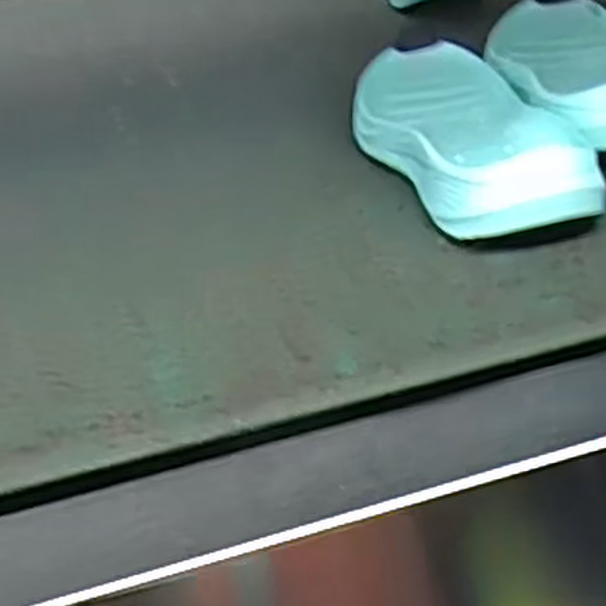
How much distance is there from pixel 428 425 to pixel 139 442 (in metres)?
0.096

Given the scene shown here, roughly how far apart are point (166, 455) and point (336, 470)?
5.9cm

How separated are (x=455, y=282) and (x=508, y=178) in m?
0.049

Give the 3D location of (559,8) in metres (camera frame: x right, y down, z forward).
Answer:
(0.166, -0.191, 0.590)

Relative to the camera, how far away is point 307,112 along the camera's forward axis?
1.782ft

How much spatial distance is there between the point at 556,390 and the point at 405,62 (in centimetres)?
28.9

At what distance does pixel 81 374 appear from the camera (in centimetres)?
33.6

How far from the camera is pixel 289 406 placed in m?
0.311

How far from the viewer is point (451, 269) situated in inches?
14.78

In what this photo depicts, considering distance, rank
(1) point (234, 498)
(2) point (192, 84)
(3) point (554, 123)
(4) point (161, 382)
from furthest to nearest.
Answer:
(2) point (192, 84) > (3) point (554, 123) > (4) point (161, 382) > (1) point (234, 498)

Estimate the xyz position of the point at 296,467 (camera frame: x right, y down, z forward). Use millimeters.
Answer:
(-2, 51, 277)

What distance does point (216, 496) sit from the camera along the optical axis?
10.58 inches

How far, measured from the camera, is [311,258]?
1.284 ft

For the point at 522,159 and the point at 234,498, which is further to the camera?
the point at 522,159

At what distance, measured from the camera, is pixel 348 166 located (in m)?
0.475

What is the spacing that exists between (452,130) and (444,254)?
10.4cm

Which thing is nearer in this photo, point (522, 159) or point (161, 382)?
point (161, 382)

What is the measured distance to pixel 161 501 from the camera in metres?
0.270

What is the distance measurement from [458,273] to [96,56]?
0.422 metres

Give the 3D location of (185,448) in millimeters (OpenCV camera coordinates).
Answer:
(-38, 48, 297)

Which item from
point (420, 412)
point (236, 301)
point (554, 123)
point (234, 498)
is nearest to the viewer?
point (234, 498)

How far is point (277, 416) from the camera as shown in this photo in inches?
12.09

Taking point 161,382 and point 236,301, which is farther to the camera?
point 236,301
